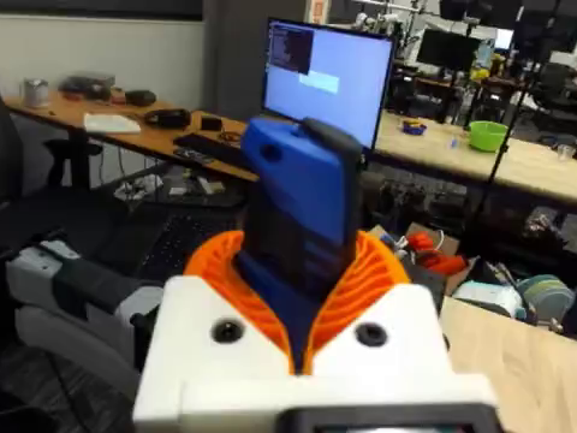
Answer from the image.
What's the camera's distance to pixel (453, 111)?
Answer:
It's about 447.0cm away.
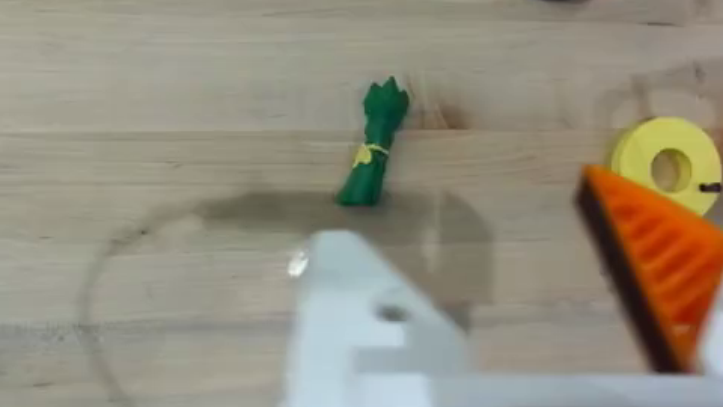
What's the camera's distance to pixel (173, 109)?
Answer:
It's about 43.5cm away.
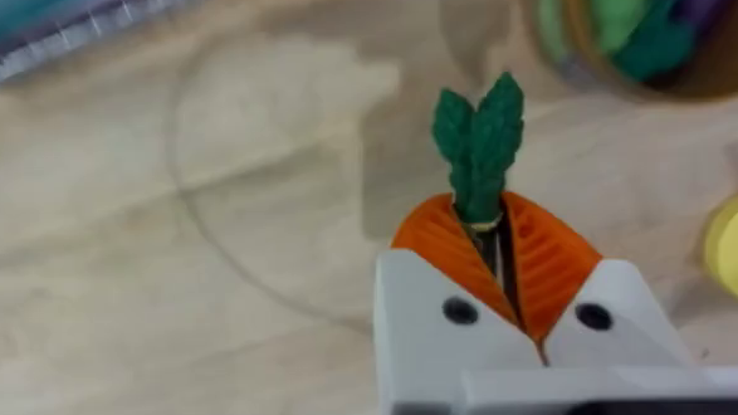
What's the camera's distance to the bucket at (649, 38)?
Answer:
It's about 29.7cm away.
